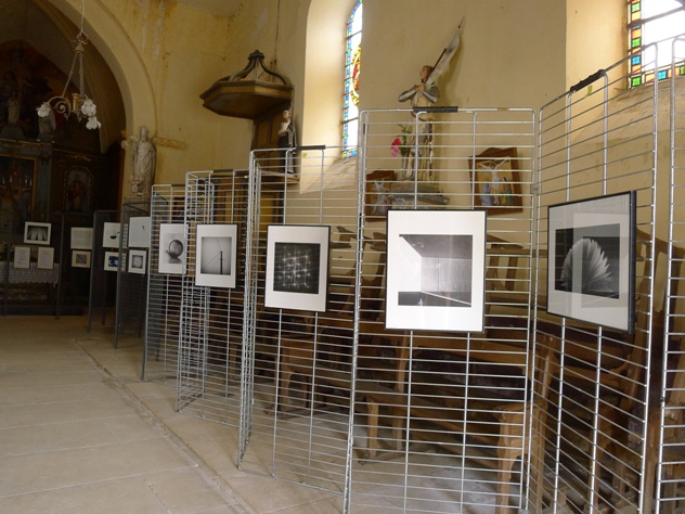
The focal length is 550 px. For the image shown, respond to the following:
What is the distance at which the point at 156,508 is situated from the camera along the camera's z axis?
2.99 metres

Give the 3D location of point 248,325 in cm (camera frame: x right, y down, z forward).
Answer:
(-64, 47, 380)

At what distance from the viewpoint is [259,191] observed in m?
3.59

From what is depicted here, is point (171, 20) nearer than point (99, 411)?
No

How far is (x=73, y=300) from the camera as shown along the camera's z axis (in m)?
12.7

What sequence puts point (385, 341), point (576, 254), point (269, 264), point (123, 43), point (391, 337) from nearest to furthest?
point (576, 254), point (269, 264), point (391, 337), point (385, 341), point (123, 43)

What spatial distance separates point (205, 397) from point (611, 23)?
16.3 ft

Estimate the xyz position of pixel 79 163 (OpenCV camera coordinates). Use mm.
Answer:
(-6989, -2493, 14705)

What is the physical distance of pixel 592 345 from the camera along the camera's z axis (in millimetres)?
3081

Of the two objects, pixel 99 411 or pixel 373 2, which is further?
pixel 373 2

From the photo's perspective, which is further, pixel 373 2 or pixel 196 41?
pixel 196 41

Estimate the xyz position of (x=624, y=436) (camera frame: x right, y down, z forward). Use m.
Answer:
(1.47, 0.94, 2.89)

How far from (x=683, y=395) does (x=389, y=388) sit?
6.55 feet

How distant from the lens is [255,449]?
387 cm

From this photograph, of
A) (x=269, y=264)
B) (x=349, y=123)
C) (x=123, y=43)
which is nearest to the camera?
(x=269, y=264)

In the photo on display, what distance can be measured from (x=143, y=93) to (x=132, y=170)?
1516 mm

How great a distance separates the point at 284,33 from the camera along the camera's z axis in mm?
9272

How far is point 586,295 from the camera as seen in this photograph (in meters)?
2.17

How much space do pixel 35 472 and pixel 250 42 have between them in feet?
29.2

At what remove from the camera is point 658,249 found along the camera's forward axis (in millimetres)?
3349

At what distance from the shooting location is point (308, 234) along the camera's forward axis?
3287 mm

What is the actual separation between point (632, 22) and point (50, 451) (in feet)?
18.9

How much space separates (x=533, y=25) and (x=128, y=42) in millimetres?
8294
